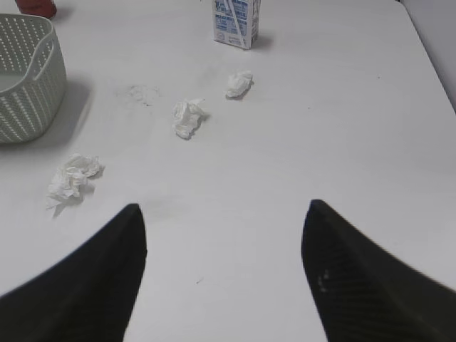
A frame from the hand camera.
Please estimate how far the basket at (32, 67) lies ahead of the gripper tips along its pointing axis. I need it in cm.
27.1 cm
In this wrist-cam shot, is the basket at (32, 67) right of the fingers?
no
